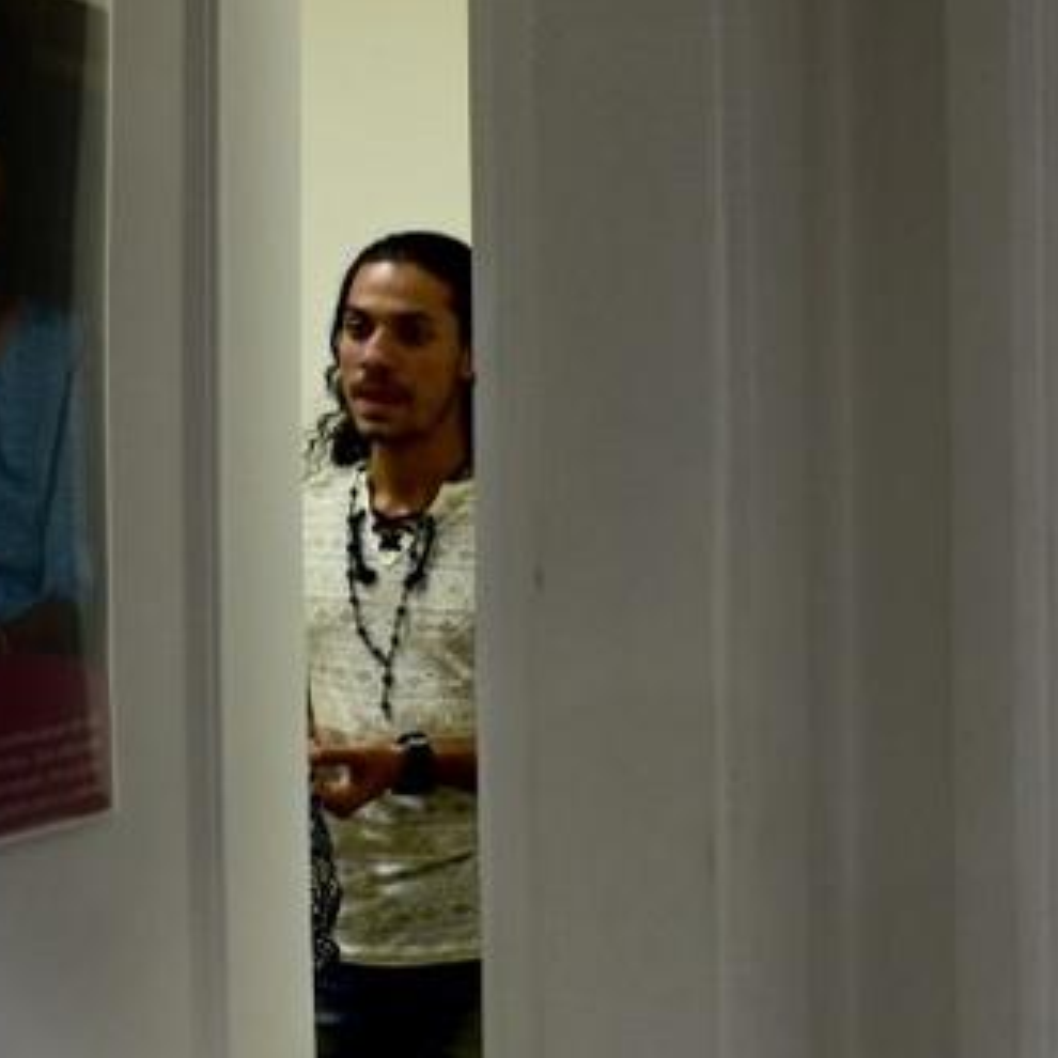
> What's the depth of the beaded necklace in this frame, in m? Format: JSON
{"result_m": 3.22}
> Depth to the yellow patterned garment at pixel 431,694, please. Report lengths in m. Format: JSON
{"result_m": 3.15}
> Report the depth value at pixel 549,335. Report lengths in m. Format: JSON
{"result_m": 1.94}
> Estimate the distance from the camera to pixel 604,312. Report lengths in m. Format: JSON
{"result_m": 1.92}
